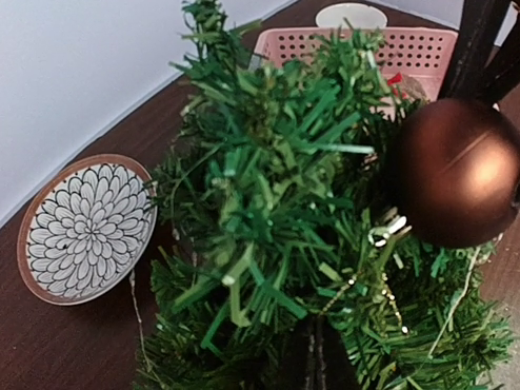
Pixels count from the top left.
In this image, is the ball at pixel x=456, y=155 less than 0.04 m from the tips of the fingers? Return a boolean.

false

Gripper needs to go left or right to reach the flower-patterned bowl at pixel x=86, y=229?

left

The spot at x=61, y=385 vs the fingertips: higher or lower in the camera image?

lower

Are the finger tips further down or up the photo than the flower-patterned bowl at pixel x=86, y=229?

down

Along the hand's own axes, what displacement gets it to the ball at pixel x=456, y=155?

0.038 m right, 0.047 m up, 0.020 m forward

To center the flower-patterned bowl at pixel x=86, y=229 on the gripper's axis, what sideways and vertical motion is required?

0.283 m left, 0.158 m down

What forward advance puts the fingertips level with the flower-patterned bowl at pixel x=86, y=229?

0.230 m

